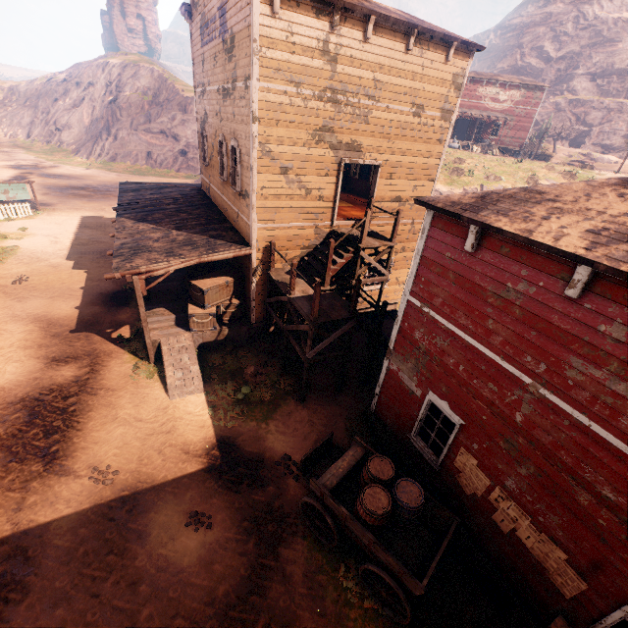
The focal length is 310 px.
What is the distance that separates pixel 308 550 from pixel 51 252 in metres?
21.4

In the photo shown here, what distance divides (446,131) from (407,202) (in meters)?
2.92

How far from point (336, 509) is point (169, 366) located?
24.2 feet

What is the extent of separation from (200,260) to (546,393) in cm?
987

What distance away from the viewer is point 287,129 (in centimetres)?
974

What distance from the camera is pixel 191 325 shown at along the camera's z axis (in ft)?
38.7

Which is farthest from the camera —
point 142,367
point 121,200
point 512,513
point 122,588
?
point 121,200

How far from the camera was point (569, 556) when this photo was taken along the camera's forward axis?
5.00m

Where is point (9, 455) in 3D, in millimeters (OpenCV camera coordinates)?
(-7982, 3715, 8227)

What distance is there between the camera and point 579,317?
14.4 feet

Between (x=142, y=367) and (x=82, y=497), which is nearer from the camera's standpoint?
(x=82, y=497)

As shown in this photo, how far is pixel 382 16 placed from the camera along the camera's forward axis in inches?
358

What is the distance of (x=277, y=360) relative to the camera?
12.5 meters

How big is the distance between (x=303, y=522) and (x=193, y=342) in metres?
7.42

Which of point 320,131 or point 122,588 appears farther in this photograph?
point 320,131

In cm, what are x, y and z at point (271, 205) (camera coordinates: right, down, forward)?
(-146, -371, 1073)

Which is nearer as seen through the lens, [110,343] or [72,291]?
[110,343]

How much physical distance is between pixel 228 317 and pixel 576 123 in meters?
60.3

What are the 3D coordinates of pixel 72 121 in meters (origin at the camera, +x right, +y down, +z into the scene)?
(-39.96, -31.85, 51.88)

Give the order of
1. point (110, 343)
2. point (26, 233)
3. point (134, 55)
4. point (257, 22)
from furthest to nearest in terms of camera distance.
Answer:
point (134, 55) > point (26, 233) > point (110, 343) > point (257, 22)

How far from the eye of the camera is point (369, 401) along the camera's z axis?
11.2 meters

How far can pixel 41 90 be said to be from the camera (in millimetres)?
56656

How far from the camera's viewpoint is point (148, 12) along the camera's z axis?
63656 millimetres
